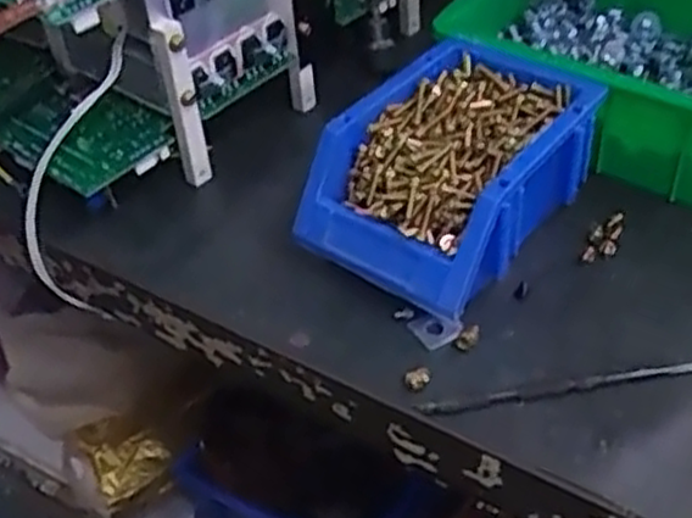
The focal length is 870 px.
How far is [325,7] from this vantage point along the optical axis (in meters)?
0.566

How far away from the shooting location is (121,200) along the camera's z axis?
1.701 ft

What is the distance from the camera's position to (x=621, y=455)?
1.240 feet

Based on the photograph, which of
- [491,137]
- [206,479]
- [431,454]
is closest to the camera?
[431,454]

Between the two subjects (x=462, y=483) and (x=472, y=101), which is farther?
(x=472, y=101)

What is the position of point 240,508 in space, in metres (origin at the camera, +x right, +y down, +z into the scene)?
(-0.086, 0.205, 0.730)

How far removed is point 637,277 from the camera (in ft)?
1.518

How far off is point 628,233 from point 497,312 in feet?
0.308

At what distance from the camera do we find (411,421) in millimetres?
395

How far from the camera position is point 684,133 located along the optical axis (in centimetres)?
46.4

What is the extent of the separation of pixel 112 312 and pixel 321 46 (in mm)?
221

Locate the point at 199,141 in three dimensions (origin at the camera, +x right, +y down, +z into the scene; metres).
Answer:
(-0.087, -0.070, 0.524)

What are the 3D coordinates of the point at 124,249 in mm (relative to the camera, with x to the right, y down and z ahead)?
(-123, -6, 497)

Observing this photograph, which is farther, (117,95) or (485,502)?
(117,95)

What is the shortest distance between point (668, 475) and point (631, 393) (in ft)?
0.158

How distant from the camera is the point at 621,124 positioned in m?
0.486

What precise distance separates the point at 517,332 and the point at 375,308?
0.073 metres

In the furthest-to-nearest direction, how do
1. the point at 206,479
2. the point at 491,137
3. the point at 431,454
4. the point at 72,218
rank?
the point at 206,479 > the point at 72,218 > the point at 491,137 > the point at 431,454

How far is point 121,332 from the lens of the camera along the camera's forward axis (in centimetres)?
81.7

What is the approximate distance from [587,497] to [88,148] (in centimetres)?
33.1

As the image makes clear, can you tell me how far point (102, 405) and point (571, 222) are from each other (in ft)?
1.752

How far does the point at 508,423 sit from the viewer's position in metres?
0.397

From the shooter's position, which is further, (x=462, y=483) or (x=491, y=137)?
(x=491, y=137)
